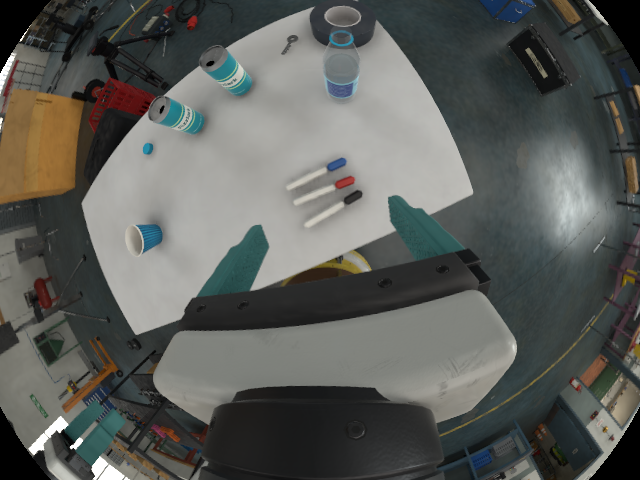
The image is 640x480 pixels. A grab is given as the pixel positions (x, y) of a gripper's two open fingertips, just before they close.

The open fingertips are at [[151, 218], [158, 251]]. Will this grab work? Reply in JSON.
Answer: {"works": false, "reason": "slips"}

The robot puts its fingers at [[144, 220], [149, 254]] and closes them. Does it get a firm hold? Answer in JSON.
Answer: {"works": true}

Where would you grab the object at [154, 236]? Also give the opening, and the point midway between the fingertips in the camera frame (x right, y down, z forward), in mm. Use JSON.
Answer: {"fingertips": [[145, 220], [152, 252]], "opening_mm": 84, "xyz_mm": [-433, -8, 430]}

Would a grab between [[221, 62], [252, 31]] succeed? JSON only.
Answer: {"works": false, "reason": "finger_hits_object"}

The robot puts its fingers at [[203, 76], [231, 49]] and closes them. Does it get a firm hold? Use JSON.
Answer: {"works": true}

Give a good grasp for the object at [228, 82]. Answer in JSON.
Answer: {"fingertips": [[204, 78], [234, 50]]}

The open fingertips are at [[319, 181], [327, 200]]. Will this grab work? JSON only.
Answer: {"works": true}

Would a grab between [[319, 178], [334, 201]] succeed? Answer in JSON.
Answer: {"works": false, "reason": "blocked"}

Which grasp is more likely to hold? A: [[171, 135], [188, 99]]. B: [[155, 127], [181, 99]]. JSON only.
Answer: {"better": "B", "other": "misses"}

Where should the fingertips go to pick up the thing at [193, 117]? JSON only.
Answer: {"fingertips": [[159, 129], [175, 95]]}

